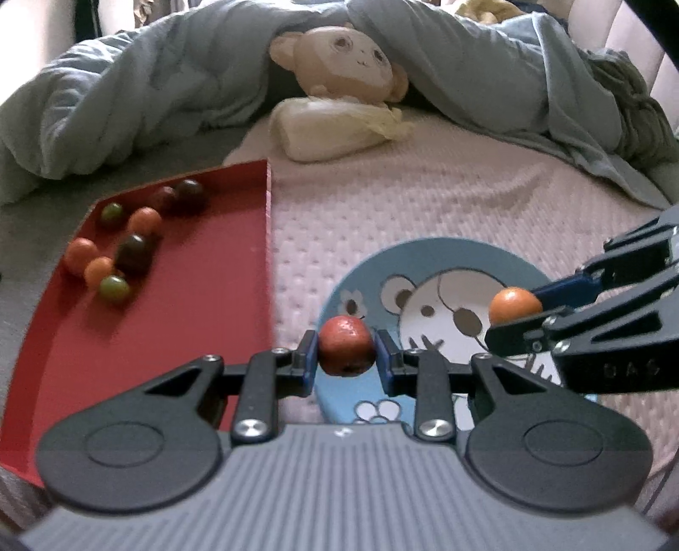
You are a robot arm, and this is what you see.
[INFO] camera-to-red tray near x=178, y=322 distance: 21.8cm
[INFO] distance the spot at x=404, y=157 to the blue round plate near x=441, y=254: 18.3cm
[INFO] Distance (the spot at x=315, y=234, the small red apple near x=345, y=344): 16.7cm
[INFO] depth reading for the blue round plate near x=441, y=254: 25.1cm
